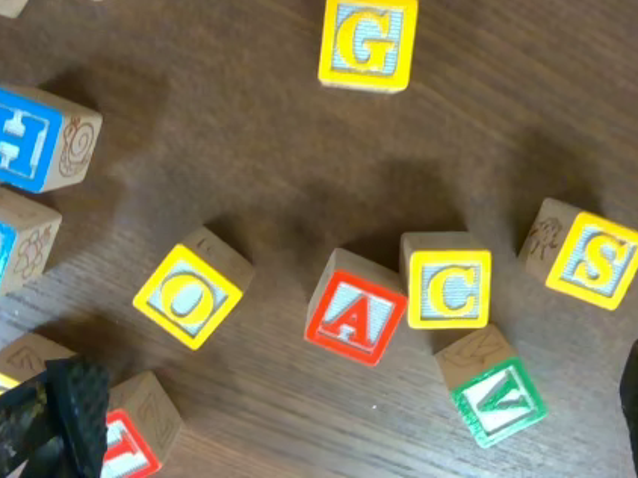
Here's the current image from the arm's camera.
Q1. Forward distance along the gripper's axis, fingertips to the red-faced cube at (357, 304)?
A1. 75 millimetres.

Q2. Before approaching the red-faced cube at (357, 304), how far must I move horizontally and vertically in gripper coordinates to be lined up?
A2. 3 millimetres right; 39 millimetres down.

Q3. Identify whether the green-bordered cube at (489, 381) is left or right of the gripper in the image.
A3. Right.

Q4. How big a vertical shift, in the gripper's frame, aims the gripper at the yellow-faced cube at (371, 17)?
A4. 57 millimetres up.

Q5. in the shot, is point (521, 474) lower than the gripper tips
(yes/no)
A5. Yes.

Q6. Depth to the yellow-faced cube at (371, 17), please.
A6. 162 millimetres.

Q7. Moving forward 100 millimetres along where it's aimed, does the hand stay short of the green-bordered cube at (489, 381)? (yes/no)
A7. No.

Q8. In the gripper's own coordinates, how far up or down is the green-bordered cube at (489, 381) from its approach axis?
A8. 70 millimetres down.

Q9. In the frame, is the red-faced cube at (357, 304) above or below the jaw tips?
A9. Above.

